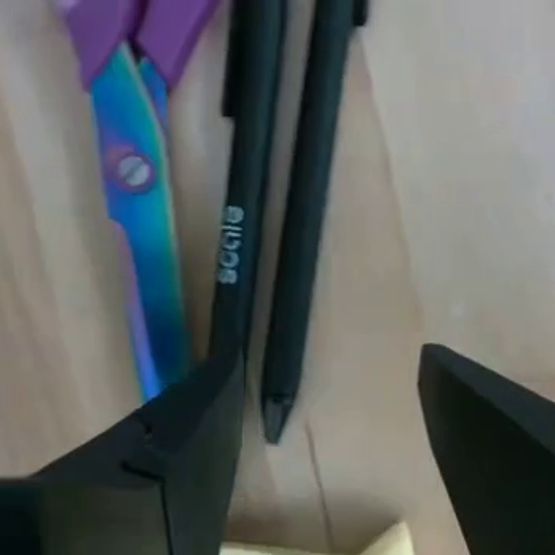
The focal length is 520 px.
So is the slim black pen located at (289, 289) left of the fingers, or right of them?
left
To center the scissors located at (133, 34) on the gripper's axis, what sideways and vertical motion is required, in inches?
left 1.9 in, then up 2.7 in
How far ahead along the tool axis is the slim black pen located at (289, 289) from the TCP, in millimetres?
roughly 20 mm
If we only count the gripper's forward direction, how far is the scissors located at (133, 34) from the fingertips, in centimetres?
roughly 3.8 cm
